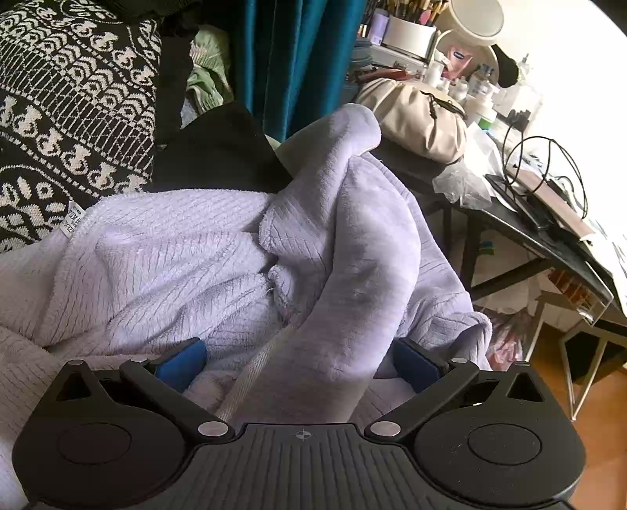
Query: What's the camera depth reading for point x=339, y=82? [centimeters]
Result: 33.1
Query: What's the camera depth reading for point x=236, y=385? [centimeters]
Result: 11.2
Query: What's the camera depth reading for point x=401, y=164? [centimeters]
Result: 43.8
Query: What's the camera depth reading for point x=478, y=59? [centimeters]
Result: 57.9
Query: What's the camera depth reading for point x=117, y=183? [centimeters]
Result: 15.3
